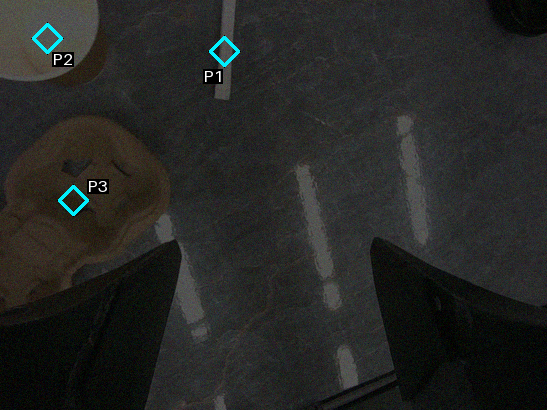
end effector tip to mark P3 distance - 22.8 centimetres
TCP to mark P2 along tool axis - 19.9 centimetres
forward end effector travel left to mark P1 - 22.8 centimetres
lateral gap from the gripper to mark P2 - left: 18.7 centimetres
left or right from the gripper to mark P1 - left
